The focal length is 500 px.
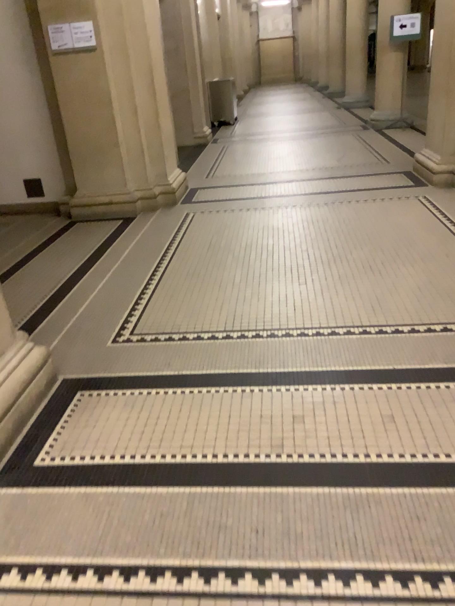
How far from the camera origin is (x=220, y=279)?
3465mm

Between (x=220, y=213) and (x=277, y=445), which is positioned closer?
(x=277, y=445)

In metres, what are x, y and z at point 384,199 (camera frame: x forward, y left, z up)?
(4.91, -1.55, 0.96)

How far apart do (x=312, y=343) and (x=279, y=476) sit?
94 cm

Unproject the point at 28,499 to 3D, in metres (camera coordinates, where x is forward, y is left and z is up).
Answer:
(1.77, 0.70, -0.72)

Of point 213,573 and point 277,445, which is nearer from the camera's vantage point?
point 213,573

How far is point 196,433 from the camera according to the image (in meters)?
2.01

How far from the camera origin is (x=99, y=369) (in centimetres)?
253

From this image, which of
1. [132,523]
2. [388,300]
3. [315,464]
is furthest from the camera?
[388,300]

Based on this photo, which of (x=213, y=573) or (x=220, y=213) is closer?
(x=213, y=573)

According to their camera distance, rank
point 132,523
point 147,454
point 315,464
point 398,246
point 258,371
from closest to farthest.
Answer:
1. point 132,523
2. point 315,464
3. point 147,454
4. point 258,371
5. point 398,246

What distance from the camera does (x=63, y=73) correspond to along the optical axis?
4871 mm

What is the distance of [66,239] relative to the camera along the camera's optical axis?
15.3ft

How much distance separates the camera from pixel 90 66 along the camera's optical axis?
15.9 ft

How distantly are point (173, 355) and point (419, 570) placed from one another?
60.1 inches

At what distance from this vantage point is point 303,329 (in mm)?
2732

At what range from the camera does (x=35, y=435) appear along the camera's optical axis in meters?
2.08

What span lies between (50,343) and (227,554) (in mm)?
1745

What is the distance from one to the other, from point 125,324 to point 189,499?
1.44 m

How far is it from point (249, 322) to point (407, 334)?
86 centimetres

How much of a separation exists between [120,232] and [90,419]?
9.34ft

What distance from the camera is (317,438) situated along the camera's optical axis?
1.92 meters

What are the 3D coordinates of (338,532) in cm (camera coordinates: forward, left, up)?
(154, -35, -73)
